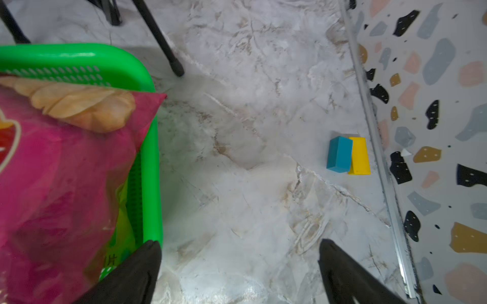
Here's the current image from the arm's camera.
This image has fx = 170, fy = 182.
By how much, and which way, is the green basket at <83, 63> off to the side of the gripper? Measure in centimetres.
Left 17.9 cm.
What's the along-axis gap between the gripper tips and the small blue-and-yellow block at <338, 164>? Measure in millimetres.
169 mm.
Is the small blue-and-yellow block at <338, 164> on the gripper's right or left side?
Right.
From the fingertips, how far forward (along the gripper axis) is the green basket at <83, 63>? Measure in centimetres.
15.1 cm.
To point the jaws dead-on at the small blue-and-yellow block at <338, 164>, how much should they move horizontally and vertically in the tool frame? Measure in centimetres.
Right 15.4 cm, down 4.8 cm.
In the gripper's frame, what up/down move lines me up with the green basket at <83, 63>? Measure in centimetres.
Up 8.4 cm.
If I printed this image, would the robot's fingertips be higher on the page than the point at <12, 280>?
Yes.
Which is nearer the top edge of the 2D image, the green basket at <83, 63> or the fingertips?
The green basket at <83, 63>.
